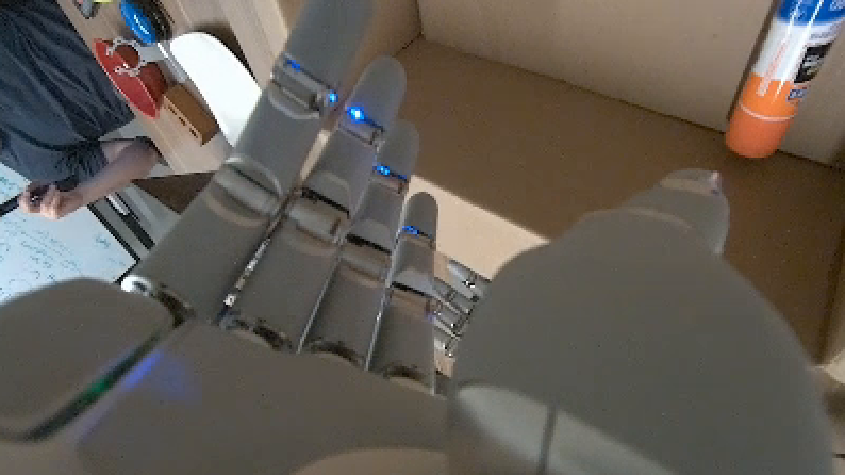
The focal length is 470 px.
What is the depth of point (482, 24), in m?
0.347
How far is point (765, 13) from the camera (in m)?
0.242
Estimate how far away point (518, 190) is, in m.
0.290
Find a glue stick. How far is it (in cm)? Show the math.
Pixel: (807, 28)
Edges: (773, 17), (831, 48)
Size in pixels = sqrt((831 - 773)**2 + (48 - 17)**2) = 66 px
True size ~ 2.9 cm
Distance = focal length * true size / size in pixels = 470 * 2.9 / 66 = 20.7 cm
